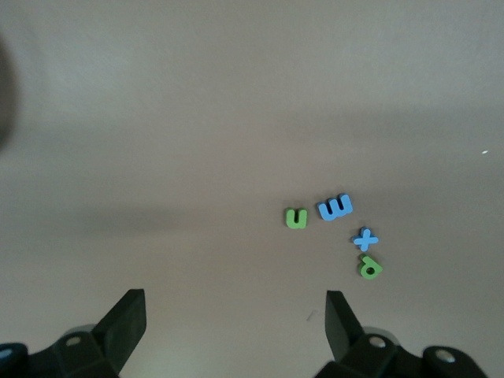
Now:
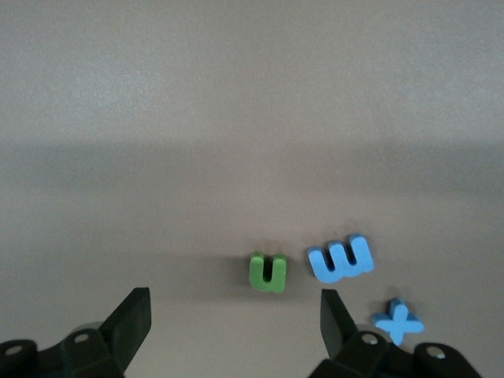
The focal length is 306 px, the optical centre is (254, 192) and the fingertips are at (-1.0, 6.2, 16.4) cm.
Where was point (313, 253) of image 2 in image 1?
[321, 205]
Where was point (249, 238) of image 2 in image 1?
[284, 199]
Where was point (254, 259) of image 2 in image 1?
[289, 211]
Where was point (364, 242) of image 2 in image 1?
[347, 197]
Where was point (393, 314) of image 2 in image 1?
[362, 235]
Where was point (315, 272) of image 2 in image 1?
[322, 215]
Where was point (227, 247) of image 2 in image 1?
[273, 205]
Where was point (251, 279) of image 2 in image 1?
[287, 222]
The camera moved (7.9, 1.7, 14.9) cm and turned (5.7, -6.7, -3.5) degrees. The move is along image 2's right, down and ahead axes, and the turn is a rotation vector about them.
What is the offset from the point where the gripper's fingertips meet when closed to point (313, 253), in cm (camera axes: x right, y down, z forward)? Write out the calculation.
In image 1: (321, 205)
Lens distortion: small
With the camera's turn undone = (321, 205) rotated by (-5.7, 6.7, 3.5) degrees = (359, 242)
Parallax in x = 359 - 313 = 46 px
Pixels from centre = 359 - 254 = 105 px
Depth = (focal length * move right - pixels from centre * move ahead) / parallax = (306 * 7.9 - 105 * 14.9) / 46 = (2417.4 - 1564.5) / 46 = 852.9 / 46 = 18.5 cm
Right of the camera = (x - centre x) * depth / focal length = (313 - 254) * 18.5 / 306 = 3.6 cm
Down from the camera = (y - centre y) * depth / focal length = (253 - 192) * 18.5 / 306 = 3.7 cm
From the fingertips = (right, down, depth) - fingertips = (3.6, 3.7, 18.5) - (-1.0, 6.2, 16.4) = (4.6, -2.5, 2.1) cm
Between the fingers? no
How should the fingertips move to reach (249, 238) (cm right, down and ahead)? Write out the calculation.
In image 1: (284, 199)
Lens distortion: small
With the camera's turn undone = (284, 199) rotated by (-5.7, 6.7, 3.5) degrees = (320, 233)
Parallax in x = 320 - 249 = 71 px
Pixels from centre = 320 - 254 = 66 px
Depth = (focal length * move right - pixels from centre * move ahead) / parallax = (306 * 7.9 - 66 * 14.9) / 71 = (2417.4 - 983.4) / 71 = 1434 / 71 = 20.2 cm
Right of the camera = (x - centre x) * depth / focal length = (249 - 254) * 20.2 / 306 = -0.3 cm
Down from the camera = (y - centre y) * depth / focal length = (238 - 192) * 20.2 / 306 = 3.0 cm
From the fingertips = (right, down, depth) - fingertips = (-0.3, 3.0, 20.2) - (-1.0, 6.2, 16.4) = (0.7, -3.2, 3.8) cm
Between the fingers? no
